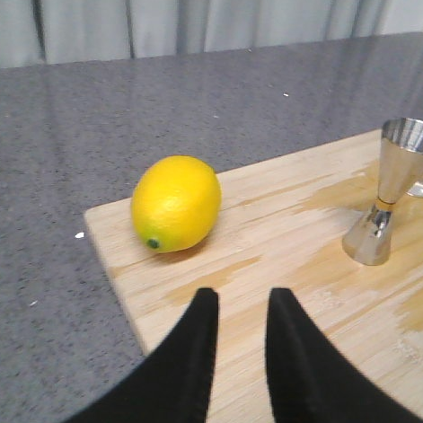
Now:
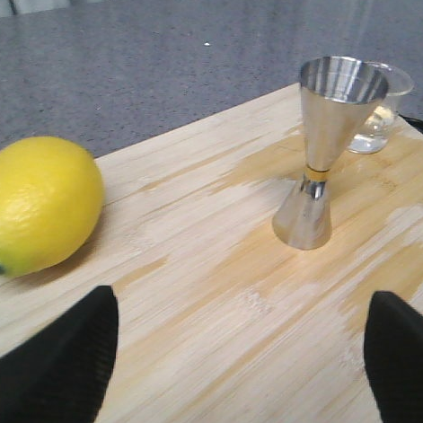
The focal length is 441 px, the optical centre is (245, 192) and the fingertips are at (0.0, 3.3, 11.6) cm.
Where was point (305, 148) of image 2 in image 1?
[378, 184]
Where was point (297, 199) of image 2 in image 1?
[365, 225]
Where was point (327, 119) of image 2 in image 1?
[399, 164]
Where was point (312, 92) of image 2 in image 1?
[391, 142]
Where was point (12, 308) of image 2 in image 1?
[153, 276]
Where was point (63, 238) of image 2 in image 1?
[198, 228]
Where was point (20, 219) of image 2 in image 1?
[175, 211]
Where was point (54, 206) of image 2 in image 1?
[196, 204]
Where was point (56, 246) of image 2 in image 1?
[193, 233]
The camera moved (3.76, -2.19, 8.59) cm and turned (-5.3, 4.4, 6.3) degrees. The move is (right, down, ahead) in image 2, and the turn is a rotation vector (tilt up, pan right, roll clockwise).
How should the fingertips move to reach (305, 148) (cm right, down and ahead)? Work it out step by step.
In image 1: (378, 184)
Lens distortion: small
Corrected for the turn = (378, 184) rotated by (5.3, -4.4, -6.3) degrees = (339, 131)
Parallax in x = 339 - 305 = 34 px
Pixels from centre = 339 - 245 = 94 px
Depth = (focal length * move right - pixels from centre * move ahead) / parallax = (441 * 3.76 - 94 * 8.59) / 34 = (1658.16 - 807.46) / 34 = 850.7 / 34 = 25.0 cm
Right of the camera = (x - centre x) * depth / focal length = (305 - 245) * 25.0 / 441 = 3.4 cm
Down from the camera = (y - centre y) * depth / focal length = (148 - 192) * 25.0 / 441 = -2.5 cm
From the fingertips = (right, down, depth) - fingertips = (3.4, -2.5, 25.0) - (0.0, 3.3, 11.6) = (3.4, -5.8, 13.4) cm
If I closed now, would that point be between the fingertips? no
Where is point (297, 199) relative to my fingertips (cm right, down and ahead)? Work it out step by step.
In image 1: (365, 225)
Lens distortion: small
Corrected for the turn = (365, 225) rotated by (5.3, -4.4, -6.3) degrees = (330, 173)
Parallax in x = 330 - 297 = 33 px
Pixels from centre = 330 - 245 = 85 px
Depth = (focal length * move right - pixels from centre * move ahead) / parallax = (441 * 3.76 - 85 * 8.59) / 33 = (1658.16 - 730.15) / 33 = 928.01 / 33 = 28.1 cm
Right of the camera = (x - centre x) * depth / focal length = (297 - 245) * 28.1 / 441 = 3.3 cm
Down from the camera = (y - centre y) * depth / focal length = (199 - 192) * 28.1 / 441 = 0.4 cm
From the fingertips = (right, down, depth) - fingertips = (3.3, 0.4, 28.1) - (0.0, 3.3, 11.6) = (3.3, -2.9, 16.5) cm
If I closed now, would that point be between the fingertips? no
